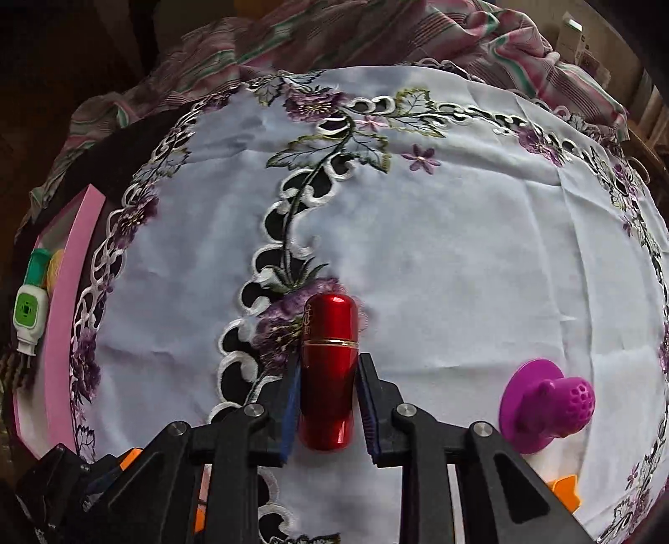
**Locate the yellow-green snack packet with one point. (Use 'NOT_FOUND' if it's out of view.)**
NOT_FOUND

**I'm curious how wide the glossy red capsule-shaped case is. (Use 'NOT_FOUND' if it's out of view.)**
23 millimetres

